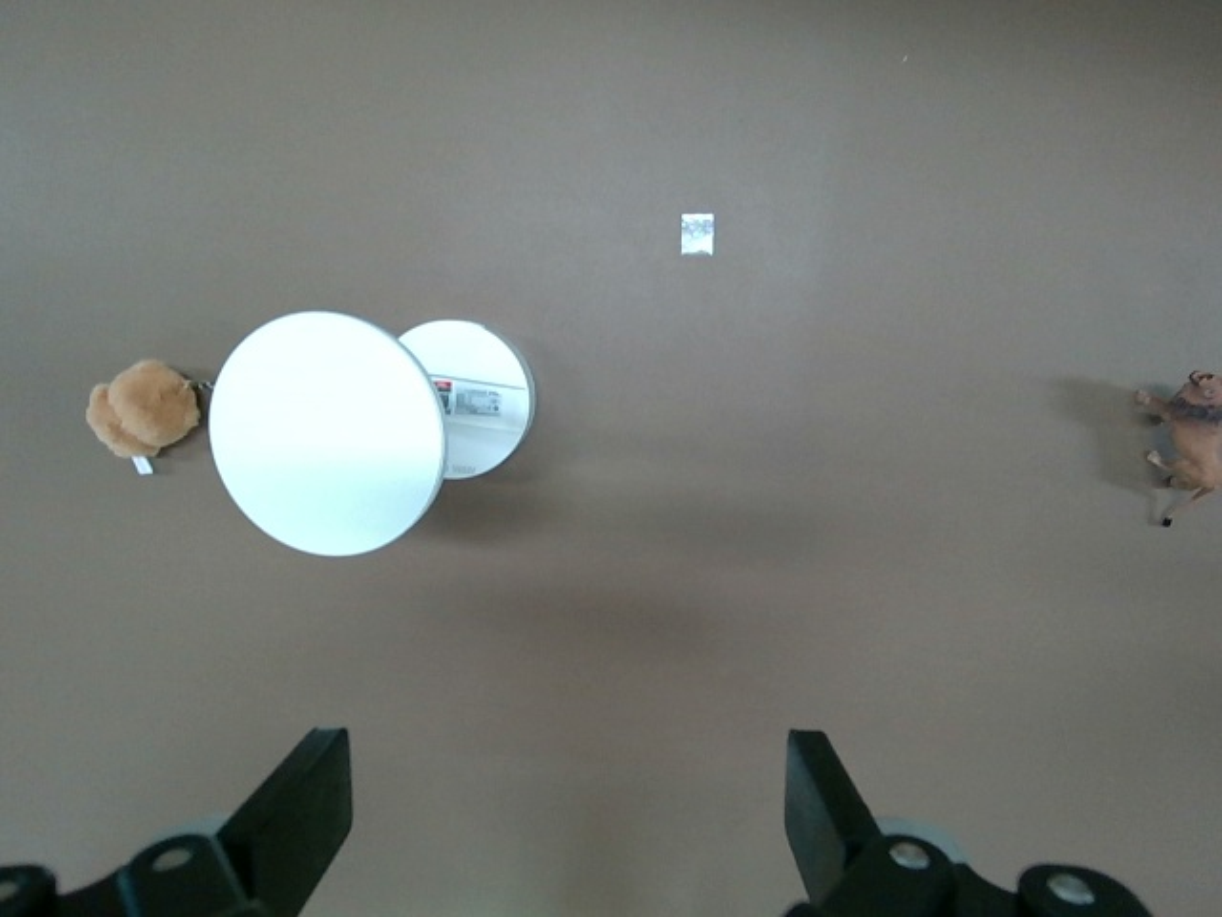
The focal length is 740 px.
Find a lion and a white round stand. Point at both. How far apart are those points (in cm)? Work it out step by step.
Lion: pixel (1194, 411), depth ≈ 52.5 cm
White round stand: pixel (478, 371), depth ≈ 54.5 cm
Difference in the image plane ≈ 51.6 cm
Depth difference = 54.5 − 52.5 = 2.0 cm
Total distance = √(difference in the image plane² + depth difference²) = √(51.6² + 2.0²) = 51.6 cm
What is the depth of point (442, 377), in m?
0.55
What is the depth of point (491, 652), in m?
0.61
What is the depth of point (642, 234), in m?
0.56
